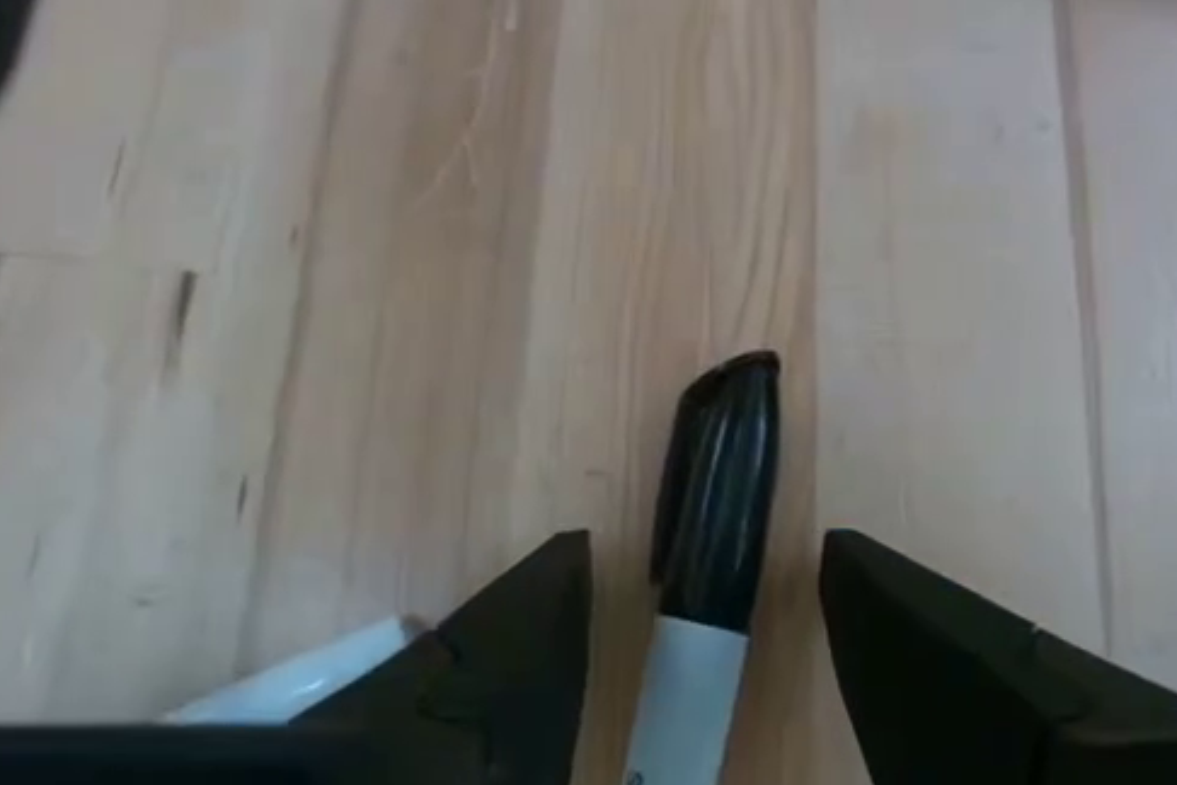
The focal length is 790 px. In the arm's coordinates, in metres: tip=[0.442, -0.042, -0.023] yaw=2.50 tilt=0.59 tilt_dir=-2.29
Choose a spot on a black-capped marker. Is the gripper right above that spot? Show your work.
Black-capped marker: at (708, 514)
Going straight down, the gripper lands at: (714, 570)
Error right in the image ≈ -0.004 m
Error up in the image ≈ 0.005 m
Image right, in the arm's axes = (cos(yaw), sin(yaw)) = (cos(2.50), sin(2.50)) = (-0.801, 0.598)
Image up, in the arm's axes = (-sin(yaw), cos(yaw)) = (-0.598, -0.801)
Move = error right × image right + error up × image up = -0.004 × (-0.801, 0.598) + 0.005 × (-0.598, -0.801) = (0.000, -0.006) m
Target = tip + move = (0.442, -0.042) + (0.000, -0.006) = (0.442, -0.048) m
Length of the move = √(0.000² + (-0.006)²) = 0.006 m
Lined up (within 0.02 m)? 0.006 < 0.02, so yes
